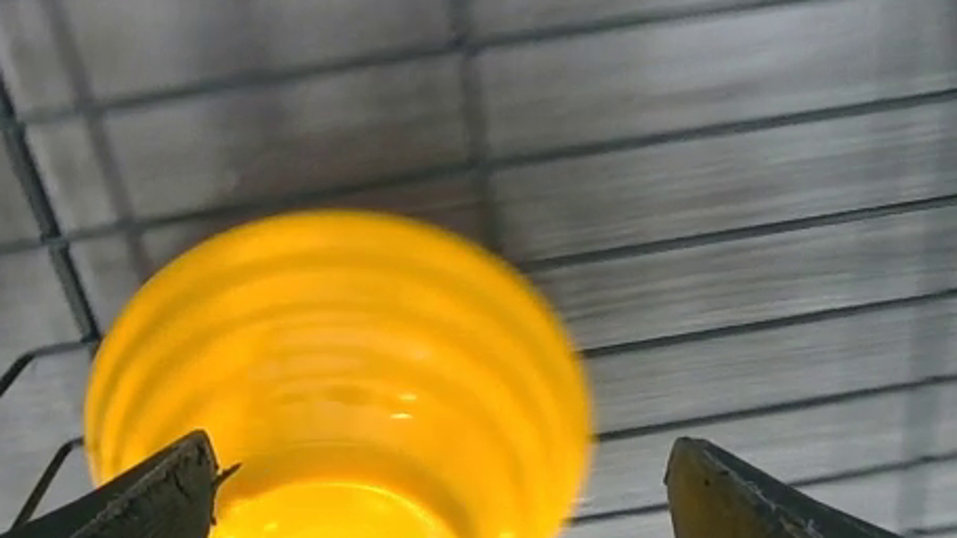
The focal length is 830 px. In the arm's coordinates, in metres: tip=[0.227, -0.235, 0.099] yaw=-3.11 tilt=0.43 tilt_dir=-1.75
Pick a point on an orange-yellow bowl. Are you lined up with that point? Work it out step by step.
Orange-yellow bowl: at (389, 387)
Going straight down, the gripper lands at: (442, 414)
Gap right in the image: about -0.010 m
Gap up in the image: about 0.005 m
Image right, in the arm's axes = (cos(yaw), sin(yaw)) = (cos(-3.11), sin(-3.11)) = (-1.000, -0.032)
Image up, in the arm's axes = (-sin(yaw), cos(yaw)) = (0.032, -1.000)
Move = gap right * image right + gap up * image up = -0.010 * (-1.000, -0.032) + 0.005 * (0.032, -1.000) = (0.010, -0.005) m
New position = tip + move = (0.227, -0.235) + (0.010, -0.005) = (0.237, -0.240) m
Distance to move = sqrt(0.010^2 + (-0.005)^2) = 0.011 m
Lined up (within 0.02 m)? 0.011 < 0.02, so yes
